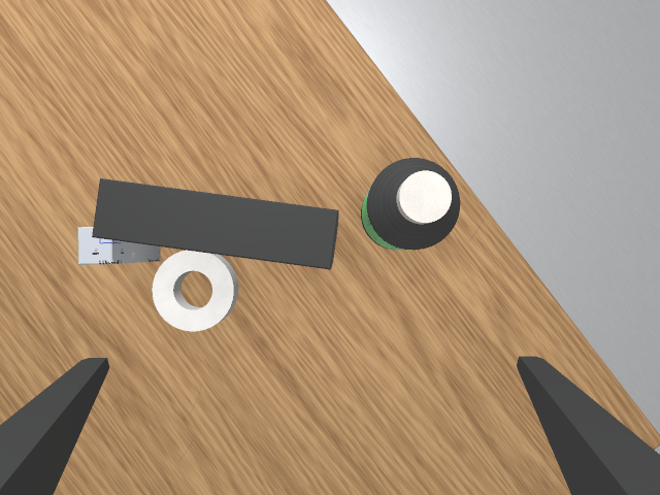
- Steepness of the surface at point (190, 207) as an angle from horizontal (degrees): 0°
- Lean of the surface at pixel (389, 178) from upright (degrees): 34°
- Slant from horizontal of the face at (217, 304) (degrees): 0°
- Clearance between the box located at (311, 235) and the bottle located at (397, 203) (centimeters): 2.0 centimeters
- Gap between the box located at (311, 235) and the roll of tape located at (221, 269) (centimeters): 0.4 centimeters
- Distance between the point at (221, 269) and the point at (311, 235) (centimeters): 16.2 centimeters
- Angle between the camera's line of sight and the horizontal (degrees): 89°
